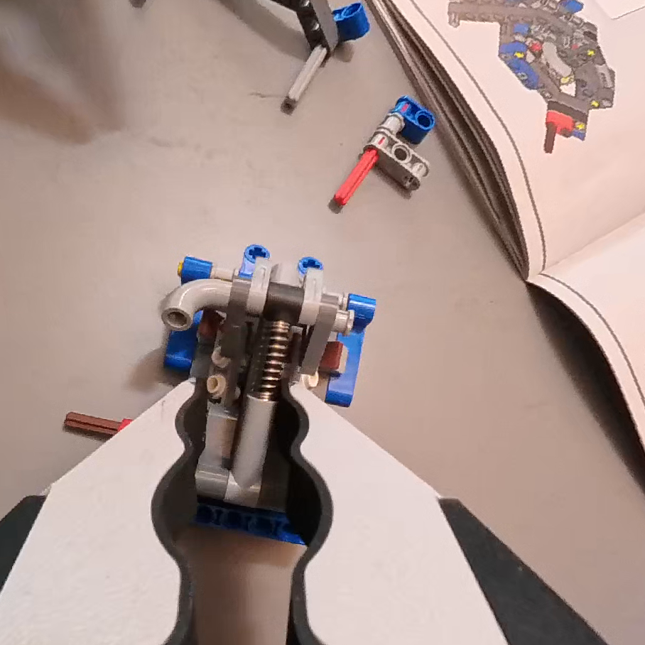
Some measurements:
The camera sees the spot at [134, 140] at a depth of 19.0 cm.
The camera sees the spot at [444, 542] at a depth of 8.4 cm.
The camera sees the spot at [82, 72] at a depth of 19.1 cm.
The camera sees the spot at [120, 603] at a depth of 6.6 cm.
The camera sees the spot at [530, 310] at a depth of 22.5 cm.
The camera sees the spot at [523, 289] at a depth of 22.7 cm.
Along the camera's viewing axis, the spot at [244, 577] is 15.9 cm out.
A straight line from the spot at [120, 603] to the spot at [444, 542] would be 4.8 cm long.
